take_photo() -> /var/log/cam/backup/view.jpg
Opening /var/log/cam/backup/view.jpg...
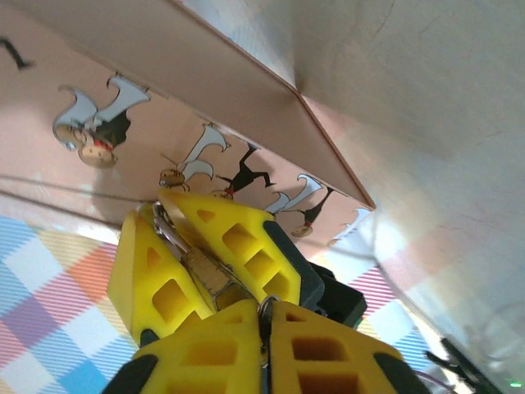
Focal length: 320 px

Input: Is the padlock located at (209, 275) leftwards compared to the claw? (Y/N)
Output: Y
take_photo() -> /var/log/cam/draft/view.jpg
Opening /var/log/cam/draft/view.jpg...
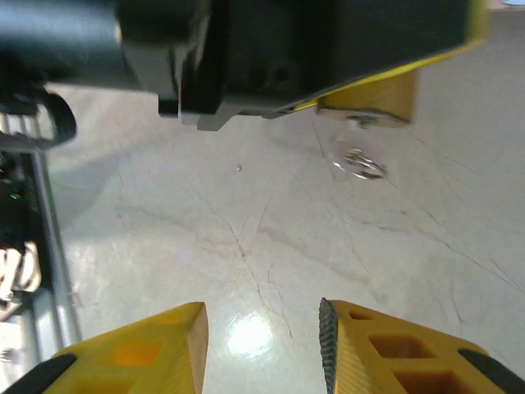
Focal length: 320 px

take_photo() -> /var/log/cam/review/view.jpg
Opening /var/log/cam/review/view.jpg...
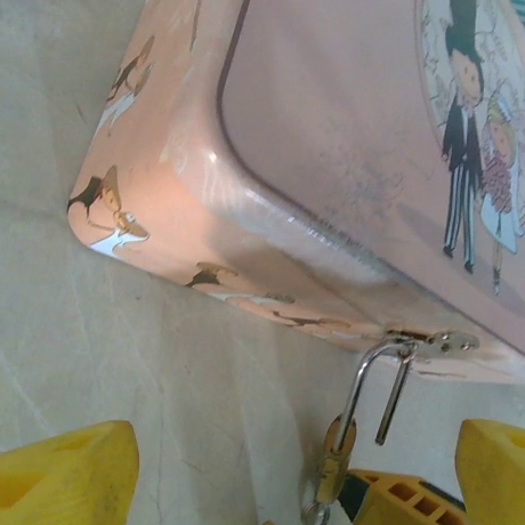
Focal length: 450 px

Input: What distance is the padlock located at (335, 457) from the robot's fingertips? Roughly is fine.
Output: 11 centimetres
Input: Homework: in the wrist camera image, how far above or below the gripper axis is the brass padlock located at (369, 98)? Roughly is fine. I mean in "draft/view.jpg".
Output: 6 centimetres up
